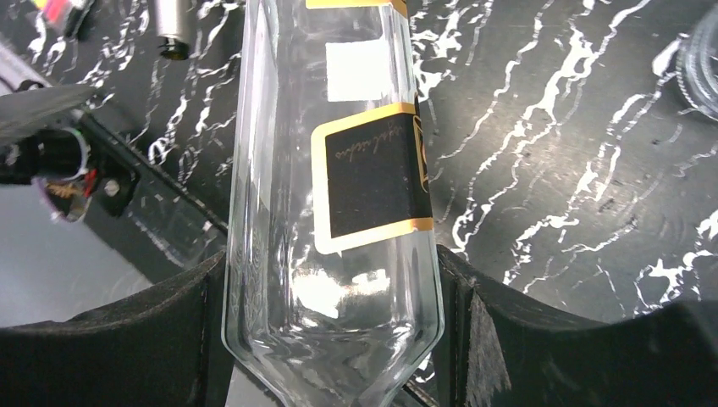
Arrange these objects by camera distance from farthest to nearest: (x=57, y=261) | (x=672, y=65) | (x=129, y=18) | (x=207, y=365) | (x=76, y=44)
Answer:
(x=57, y=261), (x=76, y=44), (x=129, y=18), (x=672, y=65), (x=207, y=365)

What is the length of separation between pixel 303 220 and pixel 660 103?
0.986 ft

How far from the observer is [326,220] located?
108 millimetres

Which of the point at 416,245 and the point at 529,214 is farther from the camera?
the point at 529,214

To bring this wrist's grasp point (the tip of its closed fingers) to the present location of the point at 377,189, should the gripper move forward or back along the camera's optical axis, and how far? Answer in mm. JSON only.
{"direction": "back", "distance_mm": 40}

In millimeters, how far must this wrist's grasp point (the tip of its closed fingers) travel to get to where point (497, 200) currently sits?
208

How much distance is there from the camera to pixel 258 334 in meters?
0.105

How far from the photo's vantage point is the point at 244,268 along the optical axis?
11.1 cm

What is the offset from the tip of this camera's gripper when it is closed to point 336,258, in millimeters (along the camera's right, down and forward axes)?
(1, -3, -44)

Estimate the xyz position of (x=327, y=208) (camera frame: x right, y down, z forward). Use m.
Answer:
(-0.010, 0.000, 0.109)

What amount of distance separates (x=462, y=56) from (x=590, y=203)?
16.0 centimetres

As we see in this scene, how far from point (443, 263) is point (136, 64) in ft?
1.540

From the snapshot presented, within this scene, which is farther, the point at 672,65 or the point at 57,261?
the point at 57,261

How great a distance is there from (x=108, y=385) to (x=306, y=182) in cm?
6.8

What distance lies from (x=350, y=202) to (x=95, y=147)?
491 millimetres

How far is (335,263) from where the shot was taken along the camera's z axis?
0.345ft

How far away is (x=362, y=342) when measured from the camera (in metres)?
0.102

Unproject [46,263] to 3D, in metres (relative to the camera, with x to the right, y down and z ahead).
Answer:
(-0.450, 0.081, 0.523)

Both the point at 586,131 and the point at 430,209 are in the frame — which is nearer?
the point at 430,209

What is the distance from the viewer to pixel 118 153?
456 millimetres

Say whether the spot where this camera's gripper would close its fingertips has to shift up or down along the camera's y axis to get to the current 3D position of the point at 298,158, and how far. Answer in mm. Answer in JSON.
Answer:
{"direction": "up", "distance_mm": 33}

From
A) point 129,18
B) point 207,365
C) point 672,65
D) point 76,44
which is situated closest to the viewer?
point 207,365

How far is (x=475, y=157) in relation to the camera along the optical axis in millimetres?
317

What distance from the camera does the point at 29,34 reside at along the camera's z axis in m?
0.494

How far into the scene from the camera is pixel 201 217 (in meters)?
0.423

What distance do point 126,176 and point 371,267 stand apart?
0.456 metres

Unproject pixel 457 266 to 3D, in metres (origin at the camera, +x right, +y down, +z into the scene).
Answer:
(0.030, 0.018, 0.114)
